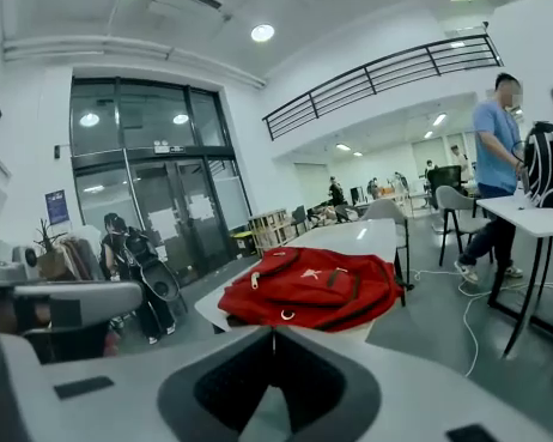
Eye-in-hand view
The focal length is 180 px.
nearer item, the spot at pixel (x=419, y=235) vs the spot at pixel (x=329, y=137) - the spot at pixel (x=419, y=235)
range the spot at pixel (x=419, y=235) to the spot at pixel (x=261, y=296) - 10.5 ft
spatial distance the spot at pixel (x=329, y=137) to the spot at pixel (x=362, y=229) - 13.8 ft
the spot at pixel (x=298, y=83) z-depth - 14.4 ft
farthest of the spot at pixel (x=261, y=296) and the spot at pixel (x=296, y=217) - the spot at pixel (x=296, y=217)
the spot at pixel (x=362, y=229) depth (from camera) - 3.6 ft
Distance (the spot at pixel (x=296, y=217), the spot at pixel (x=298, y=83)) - 12.2 ft
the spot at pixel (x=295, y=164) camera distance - 20.1 ft
